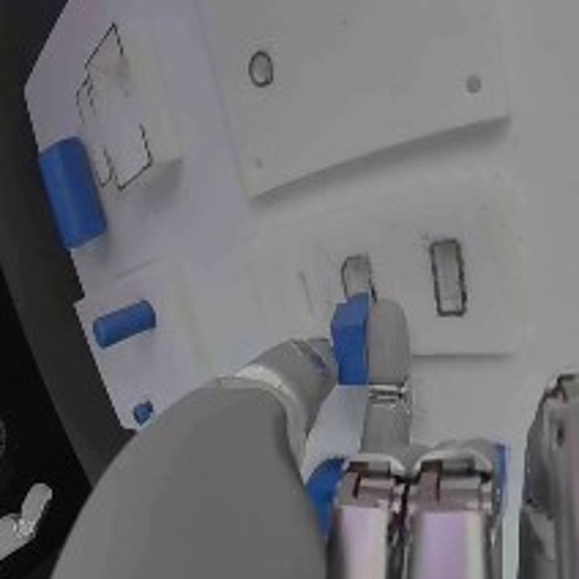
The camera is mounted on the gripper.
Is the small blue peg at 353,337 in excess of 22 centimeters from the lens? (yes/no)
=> No
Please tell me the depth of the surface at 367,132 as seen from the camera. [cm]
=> Estimated at 13.3 centimeters.
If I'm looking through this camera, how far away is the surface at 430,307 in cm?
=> Around 13.8 centimeters.
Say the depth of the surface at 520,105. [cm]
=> It's about 10.8 centimeters away.
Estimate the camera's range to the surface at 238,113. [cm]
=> Roughly 16.3 centimeters.
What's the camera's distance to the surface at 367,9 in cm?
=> The depth is 12.0 centimeters.
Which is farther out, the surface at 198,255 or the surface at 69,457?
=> Farther: the surface at 69,457
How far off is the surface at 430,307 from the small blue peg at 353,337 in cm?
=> About 3.1 centimeters.
